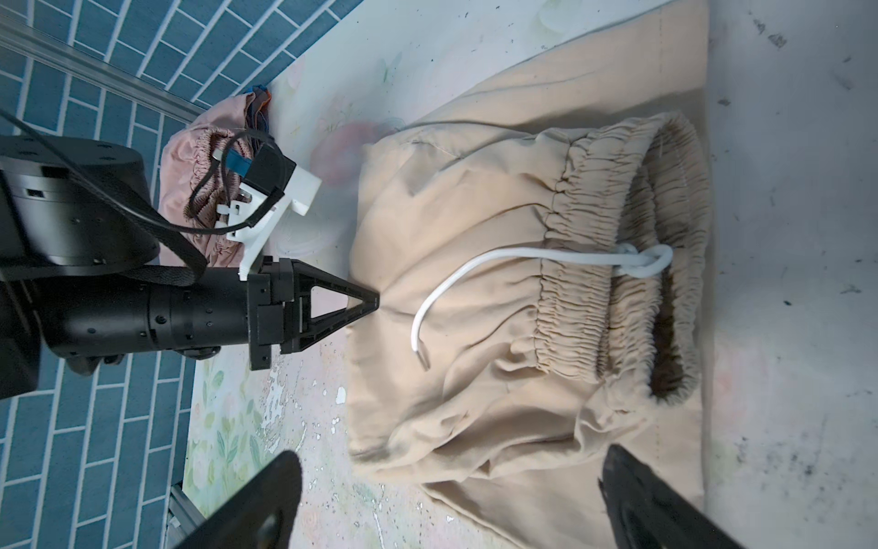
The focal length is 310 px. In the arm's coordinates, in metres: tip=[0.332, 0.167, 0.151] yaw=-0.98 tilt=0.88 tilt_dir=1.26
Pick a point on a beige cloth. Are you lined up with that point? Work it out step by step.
Beige cloth: at (559, 351)
Where the gripper would land if it went straight down: (554, 407)
Error right in the picture: about 0.012 m
Error up in the picture: about 0.030 m
Picture right, in the arm's axes = (cos(yaw), sin(yaw)) = (cos(-0.98), sin(-0.98)) = (0.557, -0.830)
Picture up, in the arm's axes = (-sin(yaw), cos(yaw)) = (0.830, 0.557)
Move = error right * picture right + error up * picture up = 0.012 * (0.557, -0.830) + 0.030 * (0.830, 0.557) = (0.032, 0.007) m
Target = tip + move = (0.332, 0.167) + (0.032, 0.007) = (0.364, 0.174) m
Length of the move = sqrt(0.032^2 + 0.007^2) = 0.033 m
Lined up (within 0.02 m)? 0.033 >= 0.02, so no
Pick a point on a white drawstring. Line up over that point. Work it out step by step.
White drawstring: at (641, 266)
Where the gripper would land if it went straight down: (554, 407)
Error right in the picture: about 0.052 m
Error up in the picture: about 0.066 m
Picture right, in the arm's axes = (cos(yaw), sin(yaw)) = (cos(-0.98), sin(-0.98)) = (0.557, -0.830)
Picture up, in the arm's axes = (-sin(yaw), cos(yaw)) = (0.830, 0.557)
Move = error right * picture right + error up * picture up = 0.052 * (0.557, -0.830) + 0.066 * (0.830, 0.557) = (0.084, -0.006) m
Target = tip + move = (0.332, 0.167) + (0.084, -0.006) = (0.416, 0.161) m
Length of the move = sqrt(0.084^2 + (-0.006)^2) = 0.084 m
Lined up before the move (within 0.02 m)? 0.084 >= 0.02, so no
